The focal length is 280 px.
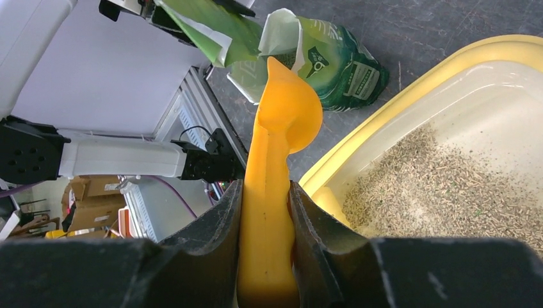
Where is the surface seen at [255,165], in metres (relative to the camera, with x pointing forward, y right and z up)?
(0.144, -0.008, -0.006)

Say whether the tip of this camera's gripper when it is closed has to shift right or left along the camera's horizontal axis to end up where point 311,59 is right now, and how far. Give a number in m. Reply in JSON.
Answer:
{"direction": "right", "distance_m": 0.045}

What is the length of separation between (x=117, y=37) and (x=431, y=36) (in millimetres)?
615

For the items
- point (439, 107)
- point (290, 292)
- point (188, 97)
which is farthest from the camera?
point (188, 97)

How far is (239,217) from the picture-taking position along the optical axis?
0.11 m

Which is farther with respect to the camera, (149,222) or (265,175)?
(149,222)

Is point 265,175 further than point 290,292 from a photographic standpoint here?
Yes

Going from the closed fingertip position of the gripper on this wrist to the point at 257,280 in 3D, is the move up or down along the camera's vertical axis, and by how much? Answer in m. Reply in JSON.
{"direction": "down", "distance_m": 0.026}

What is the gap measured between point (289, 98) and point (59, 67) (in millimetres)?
647

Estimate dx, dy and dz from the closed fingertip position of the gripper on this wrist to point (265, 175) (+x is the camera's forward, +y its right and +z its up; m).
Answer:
(-0.013, 0.000, 0.007)

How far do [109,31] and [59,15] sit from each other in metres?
0.29

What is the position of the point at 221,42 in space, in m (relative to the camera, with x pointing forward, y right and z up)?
(0.266, -0.048, 0.108)

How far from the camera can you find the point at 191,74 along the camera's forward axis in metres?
0.76

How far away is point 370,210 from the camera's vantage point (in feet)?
1.44

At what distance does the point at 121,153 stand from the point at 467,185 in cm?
50.3

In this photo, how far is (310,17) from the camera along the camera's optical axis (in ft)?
1.69

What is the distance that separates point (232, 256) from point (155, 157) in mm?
439

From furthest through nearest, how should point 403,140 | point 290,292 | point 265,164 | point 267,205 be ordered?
point 403,140 → point 265,164 → point 267,205 → point 290,292

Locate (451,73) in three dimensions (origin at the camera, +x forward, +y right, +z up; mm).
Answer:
(251, 166, 74)

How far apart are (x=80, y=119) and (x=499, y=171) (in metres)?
0.89

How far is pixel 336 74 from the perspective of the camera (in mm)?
332

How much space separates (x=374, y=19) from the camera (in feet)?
1.43

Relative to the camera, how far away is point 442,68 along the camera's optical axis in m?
0.26

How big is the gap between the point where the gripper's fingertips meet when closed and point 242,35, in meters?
0.20

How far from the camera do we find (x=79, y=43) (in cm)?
57.8

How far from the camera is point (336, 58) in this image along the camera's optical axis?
0.32 metres

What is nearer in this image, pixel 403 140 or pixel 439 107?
pixel 439 107
